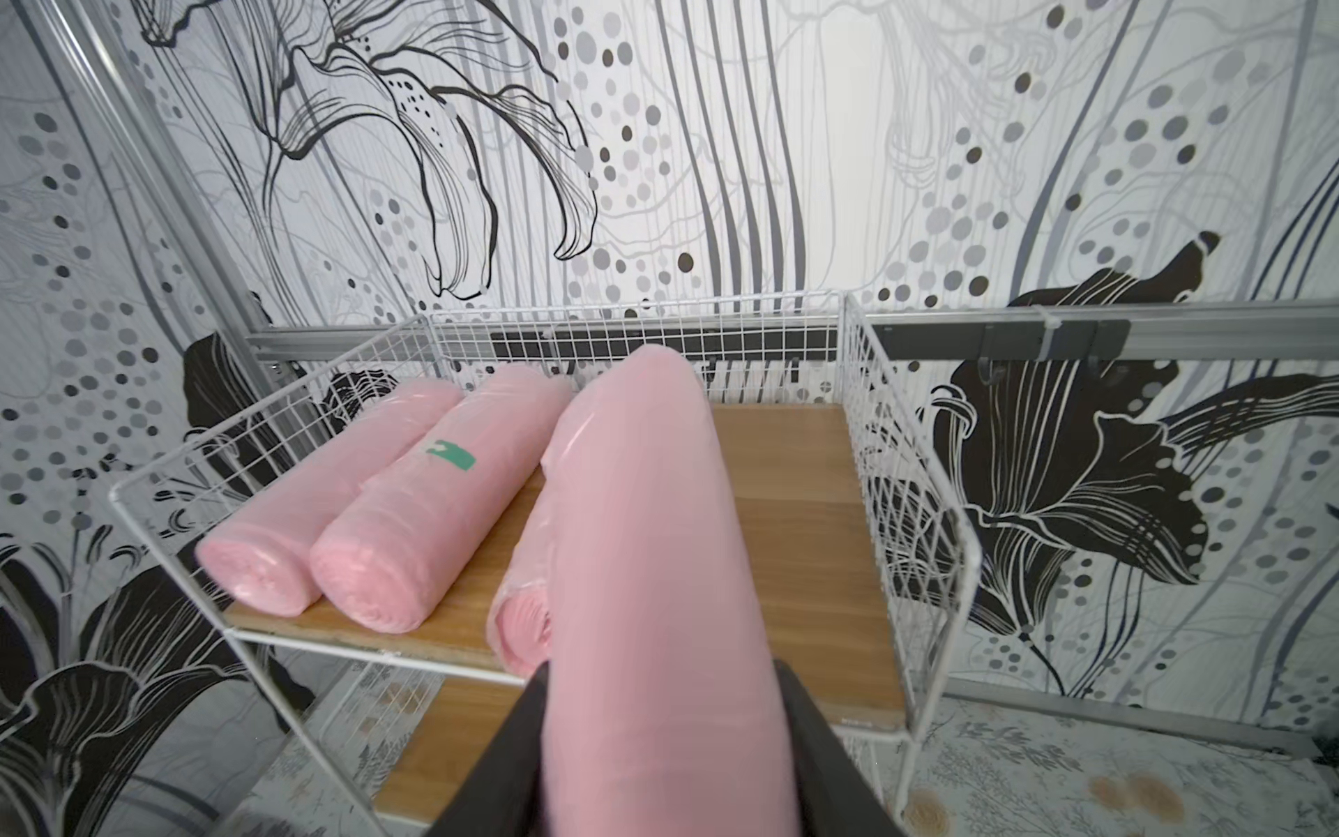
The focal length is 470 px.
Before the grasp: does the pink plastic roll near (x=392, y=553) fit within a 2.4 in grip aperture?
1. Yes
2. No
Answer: 1.
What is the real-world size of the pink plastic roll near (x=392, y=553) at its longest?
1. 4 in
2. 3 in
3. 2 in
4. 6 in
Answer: 4.
